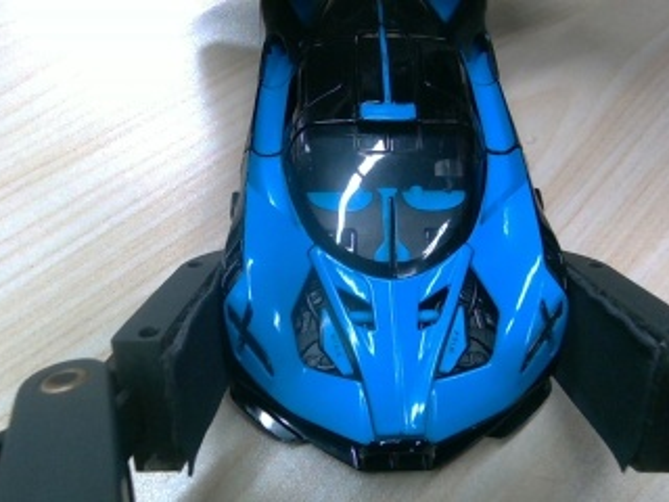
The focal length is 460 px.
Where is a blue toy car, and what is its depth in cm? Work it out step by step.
Location: (396, 302)
Opposite edges: (231, 235), (552, 235)
Size in pixels = 552 − 231 = 321 px
Real size ≈ 5.9 cm
Distance from the camera = focal length × real size ÷ size in pixels = 460 × 5.9 ÷ 321 = 8.5 cm
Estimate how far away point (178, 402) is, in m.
0.064
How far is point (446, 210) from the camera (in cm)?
8.5
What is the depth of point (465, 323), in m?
0.077
